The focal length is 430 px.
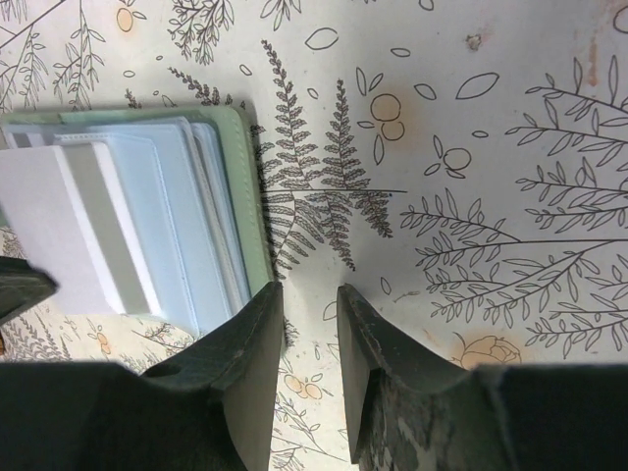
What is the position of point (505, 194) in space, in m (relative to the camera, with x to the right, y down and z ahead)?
(0.050, -0.011, 0.111)

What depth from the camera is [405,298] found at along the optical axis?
140mm

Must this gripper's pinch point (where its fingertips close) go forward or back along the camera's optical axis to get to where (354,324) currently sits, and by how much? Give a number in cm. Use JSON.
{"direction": "back", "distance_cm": 4.6}

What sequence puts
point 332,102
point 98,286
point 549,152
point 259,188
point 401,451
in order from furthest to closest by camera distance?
point 98,286 > point 259,188 > point 332,102 > point 549,152 > point 401,451

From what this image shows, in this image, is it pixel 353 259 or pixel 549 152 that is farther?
pixel 353 259

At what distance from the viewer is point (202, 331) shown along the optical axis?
0.185 meters

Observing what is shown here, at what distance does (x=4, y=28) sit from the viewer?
19.4 centimetres

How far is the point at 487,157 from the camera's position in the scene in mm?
110

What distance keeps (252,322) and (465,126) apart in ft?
0.242

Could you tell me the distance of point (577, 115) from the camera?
0.097m

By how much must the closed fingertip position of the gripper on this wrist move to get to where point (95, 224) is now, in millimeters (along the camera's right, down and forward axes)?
(-88, -25, 23)

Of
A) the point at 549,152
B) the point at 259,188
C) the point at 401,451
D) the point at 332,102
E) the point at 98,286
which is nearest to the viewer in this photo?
the point at 401,451

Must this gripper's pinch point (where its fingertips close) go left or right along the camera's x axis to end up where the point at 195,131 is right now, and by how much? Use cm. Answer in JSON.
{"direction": "left", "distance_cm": 3.9}

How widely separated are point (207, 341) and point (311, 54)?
0.085m

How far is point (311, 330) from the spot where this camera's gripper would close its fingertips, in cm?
2.6

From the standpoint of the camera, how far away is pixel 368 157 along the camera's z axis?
0.417ft

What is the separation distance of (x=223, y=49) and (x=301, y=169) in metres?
0.047

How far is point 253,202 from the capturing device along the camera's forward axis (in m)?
0.152

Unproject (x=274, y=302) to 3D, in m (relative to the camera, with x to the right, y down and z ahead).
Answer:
(-0.012, 0.020, 0.123)

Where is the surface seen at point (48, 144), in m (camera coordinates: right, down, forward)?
(-0.106, -0.036, 0.167)

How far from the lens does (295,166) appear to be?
0.142 m

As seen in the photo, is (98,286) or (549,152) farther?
(98,286)

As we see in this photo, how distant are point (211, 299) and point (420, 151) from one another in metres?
0.103

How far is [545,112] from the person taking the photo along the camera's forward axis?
0.100 m

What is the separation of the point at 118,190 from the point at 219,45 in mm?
71

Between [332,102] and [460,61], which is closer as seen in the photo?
[460,61]

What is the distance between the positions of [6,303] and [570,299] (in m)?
0.226
